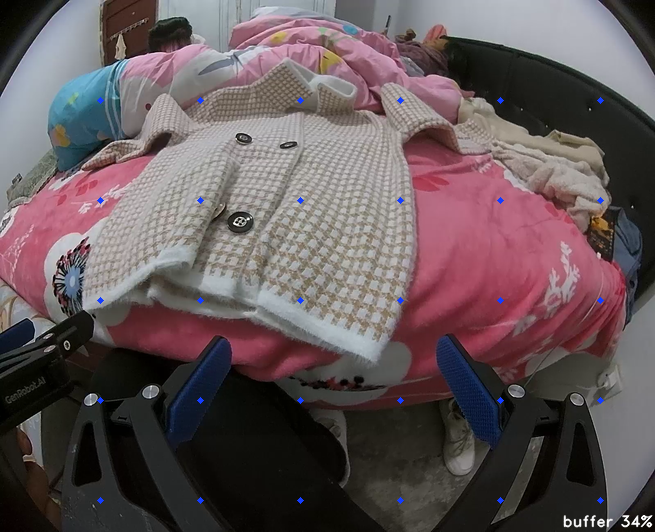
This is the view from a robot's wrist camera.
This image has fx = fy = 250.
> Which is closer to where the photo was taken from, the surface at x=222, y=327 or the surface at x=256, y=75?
Should be the surface at x=222, y=327.
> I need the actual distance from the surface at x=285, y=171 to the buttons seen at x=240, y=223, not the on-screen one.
Estimated: 4.1 in.
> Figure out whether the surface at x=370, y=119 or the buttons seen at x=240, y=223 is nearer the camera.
The buttons seen at x=240, y=223 is closer to the camera.
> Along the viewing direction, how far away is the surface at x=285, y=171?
I'd say 11.8 in.
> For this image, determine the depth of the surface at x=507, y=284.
9.3 in.
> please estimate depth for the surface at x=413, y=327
About 8.8 in.
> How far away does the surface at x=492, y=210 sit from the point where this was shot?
12.6 in, roughly.
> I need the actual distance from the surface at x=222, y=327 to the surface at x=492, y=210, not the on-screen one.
~15.2 in
